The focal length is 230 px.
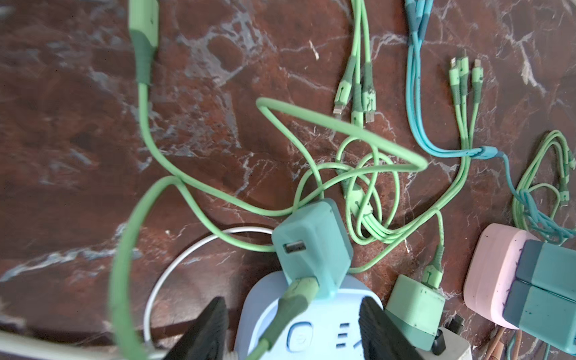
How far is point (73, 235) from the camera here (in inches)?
4.53

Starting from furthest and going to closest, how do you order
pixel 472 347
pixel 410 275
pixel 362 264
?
pixel 472 347
pixel 410 275
pixel 362 264

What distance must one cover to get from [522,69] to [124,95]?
1.263 ft

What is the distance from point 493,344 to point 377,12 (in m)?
0.37

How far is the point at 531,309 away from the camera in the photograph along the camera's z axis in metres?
0.21

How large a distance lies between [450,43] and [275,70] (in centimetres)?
17.5

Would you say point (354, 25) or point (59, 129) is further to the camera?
point (354, 25)

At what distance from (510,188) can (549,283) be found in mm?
91

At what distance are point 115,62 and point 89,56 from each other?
1.0 centimetres

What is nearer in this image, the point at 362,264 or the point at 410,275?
the point at 362,264

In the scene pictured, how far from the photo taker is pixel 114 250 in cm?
12.2

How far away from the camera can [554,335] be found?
0.630 ft

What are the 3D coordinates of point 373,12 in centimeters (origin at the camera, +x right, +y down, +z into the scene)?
(6.5, -11.8, 16.9)

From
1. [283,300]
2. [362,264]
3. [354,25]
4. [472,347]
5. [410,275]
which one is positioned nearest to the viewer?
[283,300]

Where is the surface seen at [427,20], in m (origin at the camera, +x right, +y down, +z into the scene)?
(0.113, -0.121, 0.181)

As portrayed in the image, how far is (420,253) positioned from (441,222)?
35 millimetres

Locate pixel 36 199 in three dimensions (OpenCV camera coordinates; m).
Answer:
(-0.118, 0.009, 0.109)

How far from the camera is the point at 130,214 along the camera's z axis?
0.12 meters

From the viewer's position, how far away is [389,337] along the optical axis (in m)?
0.07

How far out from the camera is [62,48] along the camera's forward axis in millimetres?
107

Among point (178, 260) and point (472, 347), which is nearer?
point (178, 260)

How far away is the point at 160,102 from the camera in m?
0.12

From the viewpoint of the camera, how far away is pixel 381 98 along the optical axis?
0.588 ft
